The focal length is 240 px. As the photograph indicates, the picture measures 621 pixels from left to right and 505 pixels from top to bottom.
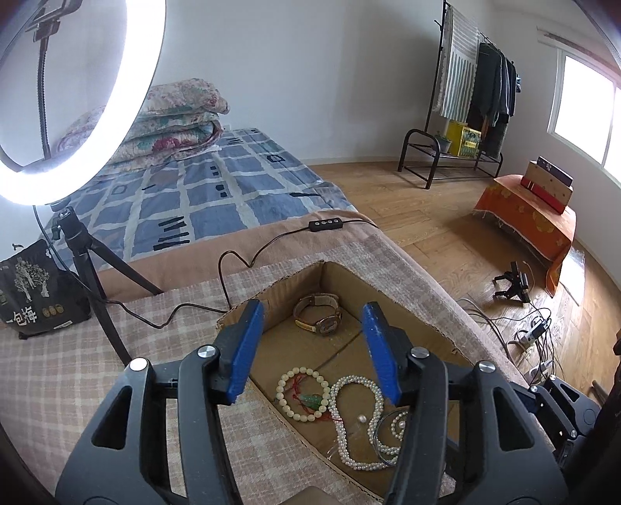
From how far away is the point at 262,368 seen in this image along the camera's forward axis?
239 millimetres

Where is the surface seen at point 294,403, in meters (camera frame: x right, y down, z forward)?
(-0.018, 0.164, 0.208)

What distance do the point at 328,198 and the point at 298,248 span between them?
0.768 ft

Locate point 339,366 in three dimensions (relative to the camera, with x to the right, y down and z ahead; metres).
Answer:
(0.032, 0.139, 0.249)

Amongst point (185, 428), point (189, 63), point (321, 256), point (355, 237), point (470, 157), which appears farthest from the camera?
point (470, 157)

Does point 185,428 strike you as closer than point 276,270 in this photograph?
Yes

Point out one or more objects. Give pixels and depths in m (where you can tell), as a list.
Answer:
- brown wristwatch (319, 315)
- long white pearl necklace (355, 420)
- black bag (31, 288)
- open cardboard box (349, 293): 0.298 m
- tripod (97, 279)
- green charm (314, 402): 0.208 m

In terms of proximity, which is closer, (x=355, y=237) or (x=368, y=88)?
(x=355, y=237)

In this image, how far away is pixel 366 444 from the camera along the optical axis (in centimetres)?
17.1

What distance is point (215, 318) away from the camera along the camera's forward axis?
0.289 m

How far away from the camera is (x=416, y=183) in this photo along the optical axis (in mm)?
1598

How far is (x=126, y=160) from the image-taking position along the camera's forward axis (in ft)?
2.222

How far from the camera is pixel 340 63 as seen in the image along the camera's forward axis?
1232 millimetres

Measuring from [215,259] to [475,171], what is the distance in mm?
2905

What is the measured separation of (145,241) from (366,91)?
5.488ft

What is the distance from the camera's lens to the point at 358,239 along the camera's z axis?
0.449 metres

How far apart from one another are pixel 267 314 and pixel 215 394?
0.212 meters

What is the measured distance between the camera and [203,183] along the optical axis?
63.8cm
